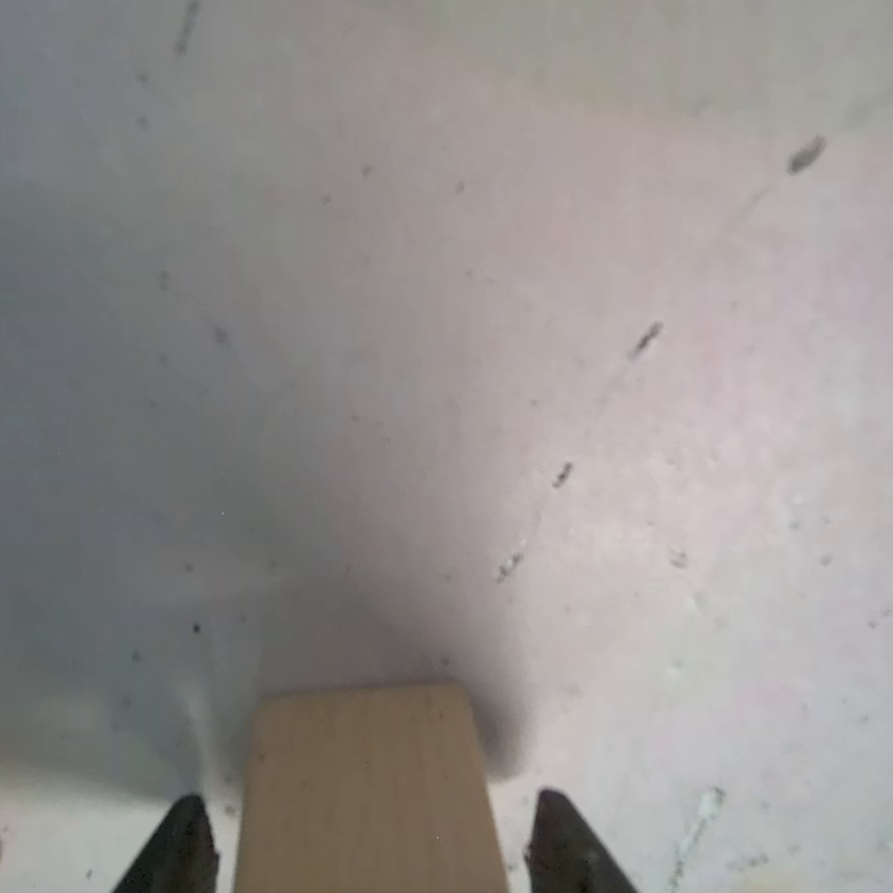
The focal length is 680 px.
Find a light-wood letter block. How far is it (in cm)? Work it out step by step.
Pixel: (367, 806)
Endpoints: (240, 830), (497, 830)
Apparent span = 497 - 240 = 257 px
Real span ≈ 2.8 cm
Distance = focal length * real span / apparent span = 680 * 2.8 / 257 = 7.4 cm
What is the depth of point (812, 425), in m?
0.079
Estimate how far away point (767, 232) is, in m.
0.070
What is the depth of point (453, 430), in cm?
7.7
